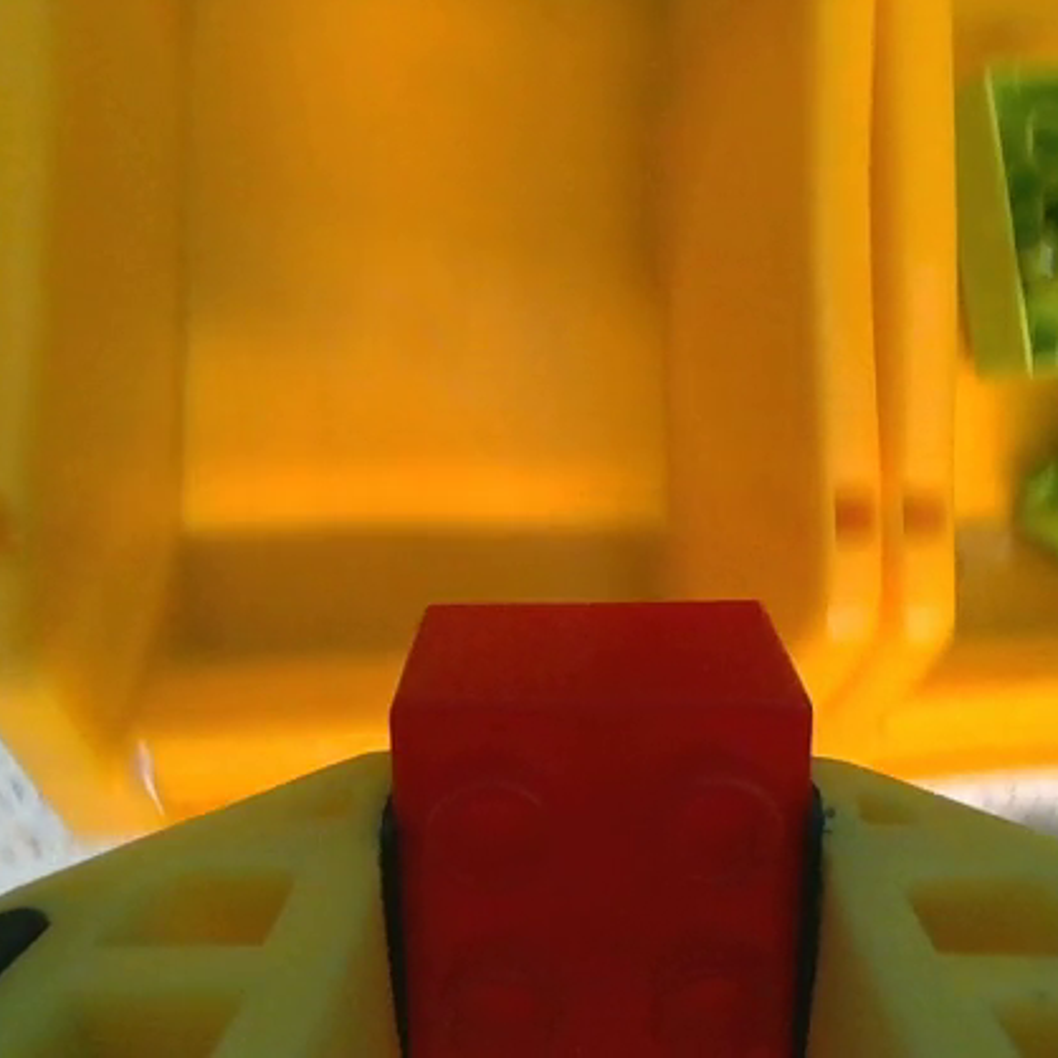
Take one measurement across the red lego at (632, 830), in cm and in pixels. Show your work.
Real span ≈ 3.1 cm
Edges: (398, 830), (806, 830)
Span in pixels = 806 − 398 = 408 px
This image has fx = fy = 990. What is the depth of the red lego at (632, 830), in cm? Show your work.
Depth = focal length × real span / span in pixels = 990 × 3.1 / 408 = 7.5 cm
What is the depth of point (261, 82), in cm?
19.6
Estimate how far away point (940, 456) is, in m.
0.14
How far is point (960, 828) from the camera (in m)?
0.07
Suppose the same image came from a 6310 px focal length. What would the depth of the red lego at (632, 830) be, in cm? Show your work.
Depth = focal length × real span / span in pixels = 6310 × 3.1 / 408 = 47.9 cm
